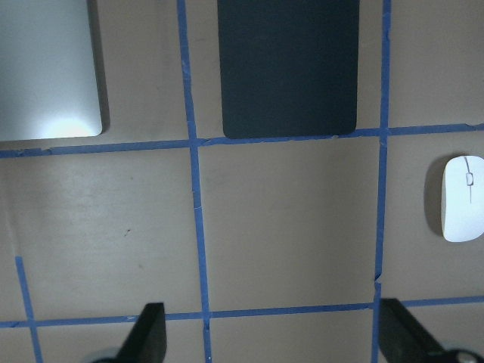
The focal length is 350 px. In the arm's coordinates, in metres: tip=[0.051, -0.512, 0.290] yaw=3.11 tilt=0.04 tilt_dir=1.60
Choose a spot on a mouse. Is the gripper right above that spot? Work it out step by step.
Mouse: at (463, 181)
Where the gripper would land: (252, 191)
Gap right in the image ≈ 0.257 m
Gap up in the image ≈ 0.012 m
Image right, in the arm's axes = (cos(yaw), sin(yaw)) = (cos(3.11), sin(3.11)) = (-1.000, 0.032)
Image up, in the arm's axes = (-sin(yaw), cos(yaw)) = (-0.032, -1.000)
Move = gap right · image right + gap up · image up = 0.257 · (-1.000, 0.032) + 0.012 · (-0.032, -1.000) = (-0.257, -0.004) m
New position = tip + move = (0.051, -0.512) + (-0.257, -0.004) = (-0.206, -0.516) m
Distance to move = √((-0.257)² + (-0.004)²) = 0.257 m
Lined up (within 0.02 m)? 0.257 ≥ 0.02, so no
